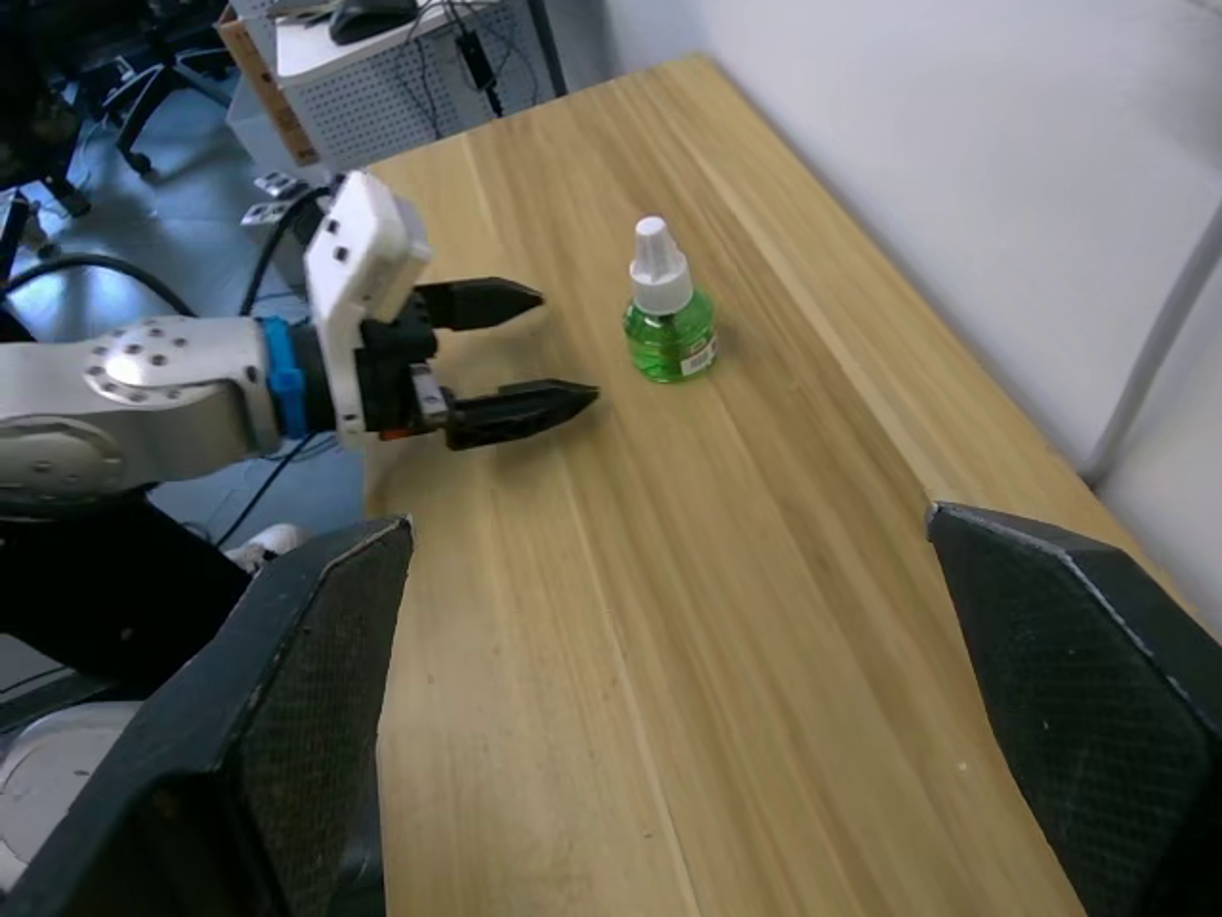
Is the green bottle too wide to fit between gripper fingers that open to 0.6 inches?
yes
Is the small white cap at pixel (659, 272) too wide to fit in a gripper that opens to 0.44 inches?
yes
